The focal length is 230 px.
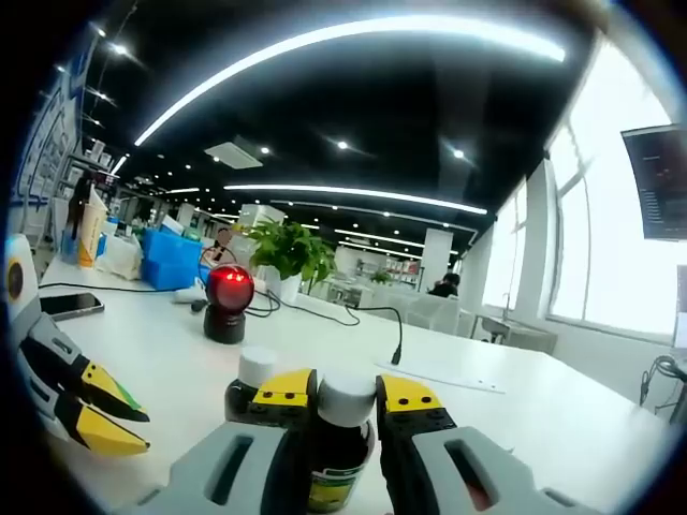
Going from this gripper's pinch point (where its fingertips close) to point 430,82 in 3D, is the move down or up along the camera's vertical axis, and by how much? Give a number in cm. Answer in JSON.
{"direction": "up", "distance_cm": 193.7}

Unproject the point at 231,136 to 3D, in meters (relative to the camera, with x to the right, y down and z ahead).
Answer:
(-2.143, -2.224, 3.049)

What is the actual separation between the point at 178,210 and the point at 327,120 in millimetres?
4999

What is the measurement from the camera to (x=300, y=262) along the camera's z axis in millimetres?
799

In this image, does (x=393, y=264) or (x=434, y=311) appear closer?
(x=434, y=311)

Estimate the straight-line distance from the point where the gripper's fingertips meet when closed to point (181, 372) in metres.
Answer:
0.25

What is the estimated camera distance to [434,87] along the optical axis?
173.2 centimetres

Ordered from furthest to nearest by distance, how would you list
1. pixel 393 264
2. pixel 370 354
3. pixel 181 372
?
pixel 393 264 → pixel 370 354 → pixel 181 372

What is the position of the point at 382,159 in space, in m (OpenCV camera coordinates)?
(0.427, -1.625, 3.213)

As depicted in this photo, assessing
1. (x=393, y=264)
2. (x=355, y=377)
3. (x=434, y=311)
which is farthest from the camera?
(x=393, y=264)

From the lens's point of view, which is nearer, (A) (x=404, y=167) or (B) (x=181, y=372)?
(B) (x=181, y=372)

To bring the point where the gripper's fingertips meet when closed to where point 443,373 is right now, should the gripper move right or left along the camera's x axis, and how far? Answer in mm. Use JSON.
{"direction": "right", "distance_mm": 184}

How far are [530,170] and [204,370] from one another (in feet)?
12.37

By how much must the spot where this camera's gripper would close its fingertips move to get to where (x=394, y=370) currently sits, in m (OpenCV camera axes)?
(0.068, 0.157, 0.289)

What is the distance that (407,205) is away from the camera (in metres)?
4.65

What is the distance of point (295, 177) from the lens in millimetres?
4206

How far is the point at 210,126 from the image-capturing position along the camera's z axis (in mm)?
2745

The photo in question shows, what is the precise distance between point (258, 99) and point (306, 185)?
2227 mm

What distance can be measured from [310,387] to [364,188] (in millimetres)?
4328

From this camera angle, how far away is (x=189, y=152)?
3.48 meters

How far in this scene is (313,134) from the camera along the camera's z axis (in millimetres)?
2914

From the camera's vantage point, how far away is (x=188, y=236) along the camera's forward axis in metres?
0.50

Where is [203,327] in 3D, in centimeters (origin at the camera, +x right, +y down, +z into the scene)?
(-28.8, 12.0, 35.0)

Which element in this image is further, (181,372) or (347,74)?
(347,74)

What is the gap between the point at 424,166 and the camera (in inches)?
123.12

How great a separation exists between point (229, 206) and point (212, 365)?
598.1 cm

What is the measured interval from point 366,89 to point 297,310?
2.46 metres
